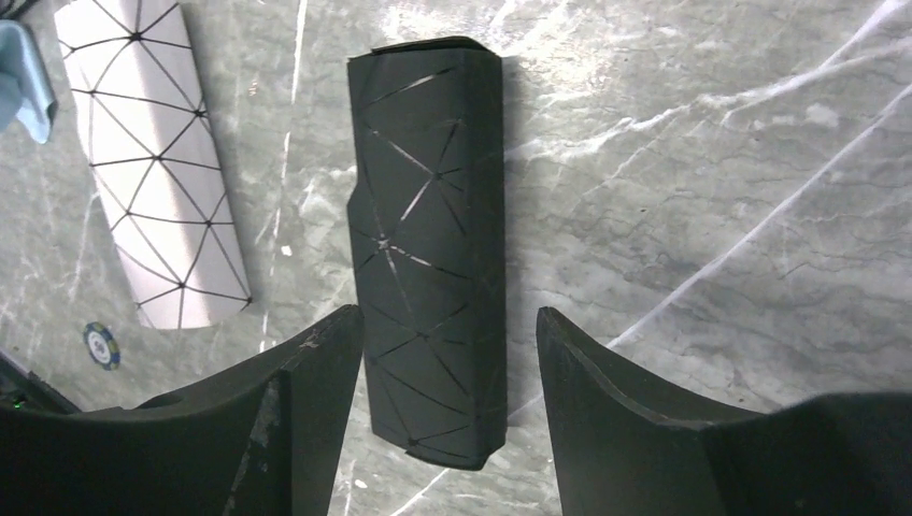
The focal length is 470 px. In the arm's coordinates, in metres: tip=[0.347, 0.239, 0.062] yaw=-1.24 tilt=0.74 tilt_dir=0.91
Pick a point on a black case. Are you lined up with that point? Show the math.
Black case: at (426, 86)
Where the gripper would land if it went straight down: (484, 286)
Gap right in the picture ≈ -0.017 m
Gap up in the picture ≈ 0.071 m
Picture right, in the arm's axes = (cos(yaw), sin(yaw)) = (cos(-1.24), sin(-1.24)) = (0.325, -0.946)
Picture up, in the arm's axes = (-sin(yaw), cos(yaw)) = (0.946, 0.325)
Move = gap right × picture right + gap up × picture up = -0.017 × (0.325, -0.946) + 0.071 × (0.946, 0.325) = (0.062, 0.039) m
Target = tip + move = (0.347, 0.239) + (0.062, 0.039) = (0.409, 0.278) m
Distance to move = √(0.062² + 0.039²) = 0.073 m
Lined up (within 0.02 m)? 0.073 ≥ 0.02, so no
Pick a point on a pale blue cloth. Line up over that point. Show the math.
Pale blue cloth: at (27, 94)
Where the gripper would land if it went straight down: (484, 286)
Gap right in the picture ≈ -0.337 m
Gap up in the picture ≈ 0.080 m
Picture right, in the arm's axes = (cos(yaw), sin(yaw)) = (cos(-1.24), sin(-1.24)) = (0.325, -0.946)
Picture up, in the arm's axes = (-sin(yaw), cos(yaw)) = (0.946, 0.325)
Move = gap right × picture right + gap up × picture up = -0.337 × (0.325, -0.946) + 0.080 × (0.946, 0.325) = (-0.034, 0.345) m
Target = tip + move = (0.347, 0.239) + (-0.034, 0.345) = (0.313, 0.584) m
Distance to move = √((-0.034)² + 0.345²) = 0.347 m
Lined up before the move (within 0.02 m)? 0.347 ≥ 0.02, so no
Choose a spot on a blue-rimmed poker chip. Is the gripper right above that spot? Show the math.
Blue-rimmed poker chip: at (99, 341)
Where the gripper would land if it went straight down: (484, 286)
Gap right in the picture ≈ -0.330 m
Gap up in the picture ≈ -0.099 m
Picture right, in the arm's axes = (cos(yaw), sin(yaw)) = (cos(-1.24), sin(-1.24)) = (0.325, -0.946)
Picture up, in the arm's axes = (-sin(yaw), cos(yaw)) = (0.946, 0.325)
Move = gap right × picture right + gap up × picture up = -0.330 × (0.325, -0.946) + (-0.099) × (0.946, 0.325) = (-0.201, 0.280) m
Target = tip + move = (0.347, 0.239) + (-0.201, 0.280) = (0.146, 0.519) m
Distance to move = √((-0.201)² + 0.280²) = 0.345 m
Lined up (within 0.02 m)? 0.345 ≥ 0.02, so no
